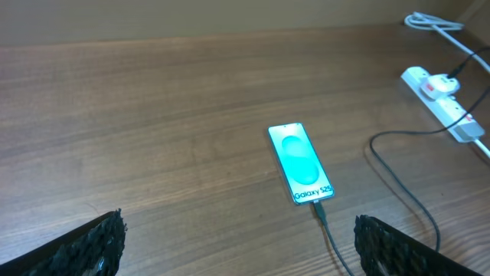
**Relative to the white adapter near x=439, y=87, is the camera's pointing error a rightward one?**
no

**If a scanner read this picture from top to bottom, which of the phone or the white adapter would get scanned last?**
the phone

**To make the phone bump the white adapter by a sideways shove, should the shove go leftward or rightward, as the camera sees it?**
rightward

**If the image were displayed upside down on a monitor, which of the phone or the white adapter would a viewer see further up the screen?**
the phone

